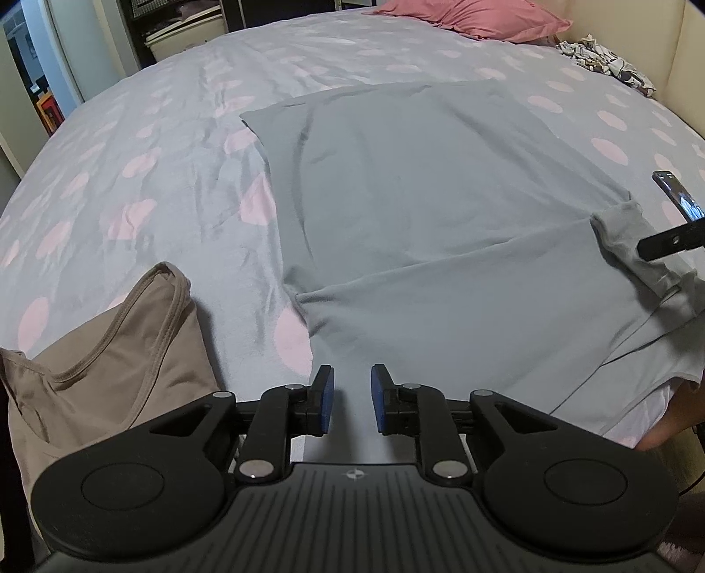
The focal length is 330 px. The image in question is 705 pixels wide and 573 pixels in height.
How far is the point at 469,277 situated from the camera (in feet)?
0.717

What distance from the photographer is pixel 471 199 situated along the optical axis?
0.293 meters

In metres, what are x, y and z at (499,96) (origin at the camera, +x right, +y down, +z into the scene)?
(0.243, -0.317, 0.446)

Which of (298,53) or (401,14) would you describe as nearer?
(298,53)

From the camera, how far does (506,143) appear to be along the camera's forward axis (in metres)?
0.354

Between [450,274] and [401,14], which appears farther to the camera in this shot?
[401,14]

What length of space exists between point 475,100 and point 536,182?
215 mm

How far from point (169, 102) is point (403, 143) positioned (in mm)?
570

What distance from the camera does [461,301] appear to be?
0.211m

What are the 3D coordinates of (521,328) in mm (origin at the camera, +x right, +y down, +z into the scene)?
(114, 28, 201)

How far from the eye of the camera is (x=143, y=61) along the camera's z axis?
62.53 inches

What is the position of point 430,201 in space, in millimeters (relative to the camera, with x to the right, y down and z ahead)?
(71, -78, 293)

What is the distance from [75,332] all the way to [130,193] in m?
0.231

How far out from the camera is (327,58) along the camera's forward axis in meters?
0.616

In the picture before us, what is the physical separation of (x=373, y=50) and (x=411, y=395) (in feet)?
2.608

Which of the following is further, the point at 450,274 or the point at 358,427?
the point at 450,274

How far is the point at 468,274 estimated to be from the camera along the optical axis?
0.220 meters

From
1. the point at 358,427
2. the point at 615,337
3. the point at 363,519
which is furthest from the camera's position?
the point at 615,337

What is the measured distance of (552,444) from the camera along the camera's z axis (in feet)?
0.199

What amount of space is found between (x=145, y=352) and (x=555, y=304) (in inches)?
11.48

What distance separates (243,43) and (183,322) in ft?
3.685

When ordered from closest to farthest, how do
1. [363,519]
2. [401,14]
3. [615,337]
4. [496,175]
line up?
[363,519] → [615,337] → [496,175] → [401,14]

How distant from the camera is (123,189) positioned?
373 millimetres
